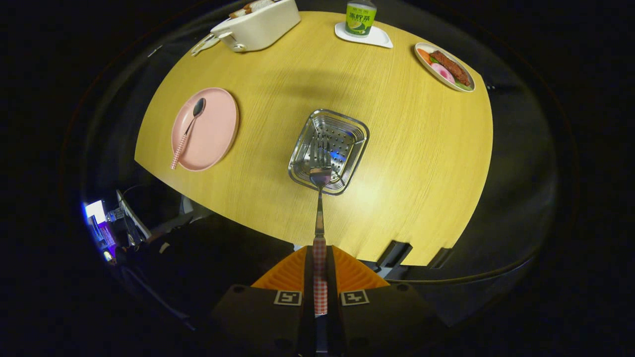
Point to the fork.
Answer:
(320, 198)

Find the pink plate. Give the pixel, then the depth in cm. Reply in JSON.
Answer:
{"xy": [218, 124], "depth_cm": 27.7}

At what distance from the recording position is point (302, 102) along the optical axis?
0.268 metres

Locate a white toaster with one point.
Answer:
(258, 25)

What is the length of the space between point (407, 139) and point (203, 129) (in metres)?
0.439

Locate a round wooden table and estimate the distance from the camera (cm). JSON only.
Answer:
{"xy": [397, 148], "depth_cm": 27.4}

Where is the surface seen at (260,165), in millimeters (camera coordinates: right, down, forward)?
(-118, -43, 298)

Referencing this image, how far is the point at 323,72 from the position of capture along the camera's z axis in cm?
25.2

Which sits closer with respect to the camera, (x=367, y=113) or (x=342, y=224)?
(x=367, y=113)

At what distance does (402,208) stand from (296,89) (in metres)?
0.341

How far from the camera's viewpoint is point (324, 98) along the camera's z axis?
26.4cm

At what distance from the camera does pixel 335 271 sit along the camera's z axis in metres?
0.096

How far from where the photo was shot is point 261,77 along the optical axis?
260 millimetres

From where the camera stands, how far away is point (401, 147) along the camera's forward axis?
0.273 metres

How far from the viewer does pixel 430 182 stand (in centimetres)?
28.2

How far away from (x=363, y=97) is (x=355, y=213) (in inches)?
10.11

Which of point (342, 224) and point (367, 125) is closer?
point (367, 125)

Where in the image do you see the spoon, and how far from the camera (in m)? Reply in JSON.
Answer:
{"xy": [188, 130], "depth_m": 0.281}

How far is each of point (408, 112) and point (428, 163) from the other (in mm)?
123

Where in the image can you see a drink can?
(360, 17)

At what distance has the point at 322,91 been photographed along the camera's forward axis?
26.2 cm

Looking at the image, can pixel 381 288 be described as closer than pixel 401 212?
Yes

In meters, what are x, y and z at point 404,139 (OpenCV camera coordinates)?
(0.157, -0.099, 0.269)
